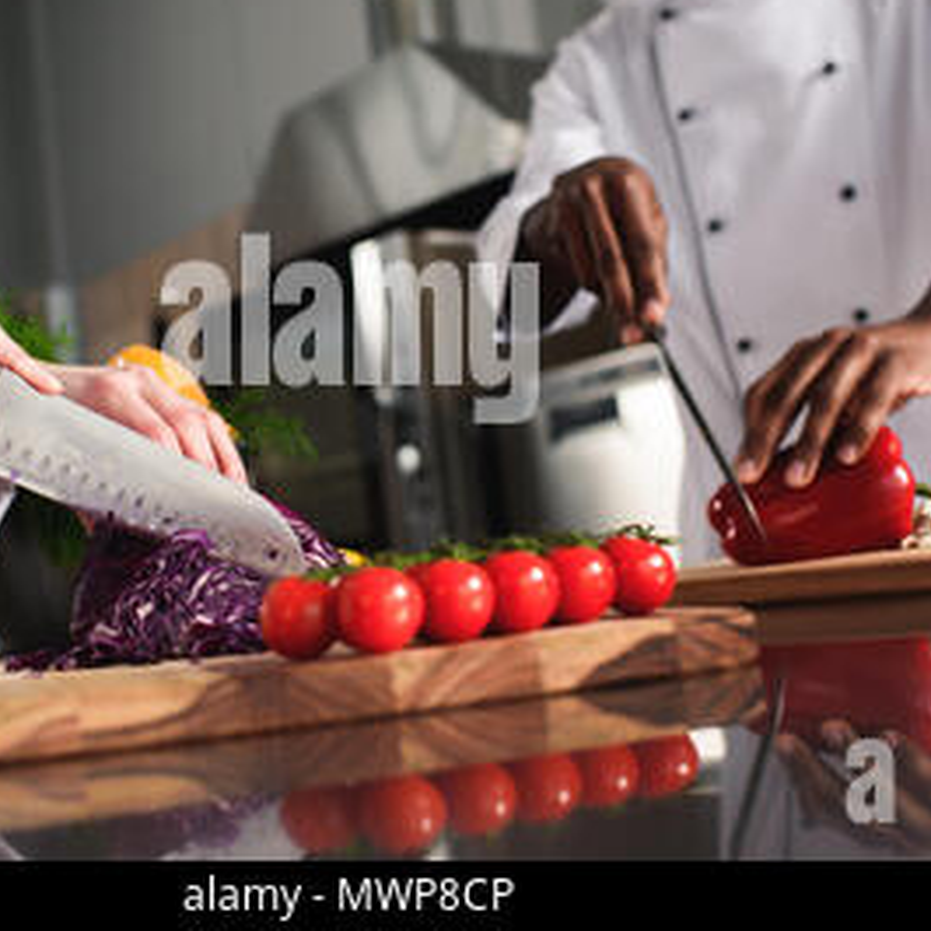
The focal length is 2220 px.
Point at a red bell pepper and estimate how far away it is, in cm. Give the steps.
Location: (820, 509)
Edges: (719, 533), (915, 488)
Apparent span = sqrt((915 - 719)^2 + (533 - 488)^2) = 201 px
True span ≈ 11.0 cm
Depth = focal length * true span / apparent span = 2220 * 11.0 / 201 = 121.5 cm
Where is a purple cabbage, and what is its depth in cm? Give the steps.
Location: (166, 600)
Edges: (12, 659), (341, 554)
Apparent span = sqrt((341 - 12)^2 + (659 - 554)^2) = 345 px
True span ≈ 14.8 cm
Depth = focal length * true span / apparent span = 2220 * 14.8 / 345 = 95.2 cm
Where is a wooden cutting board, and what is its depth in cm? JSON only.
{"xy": [232, 694], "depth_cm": 82.3}
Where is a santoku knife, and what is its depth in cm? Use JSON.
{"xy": [92, 460], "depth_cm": 97.9}
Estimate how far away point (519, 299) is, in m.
1.531
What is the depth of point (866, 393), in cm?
119.7
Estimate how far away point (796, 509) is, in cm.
123.6
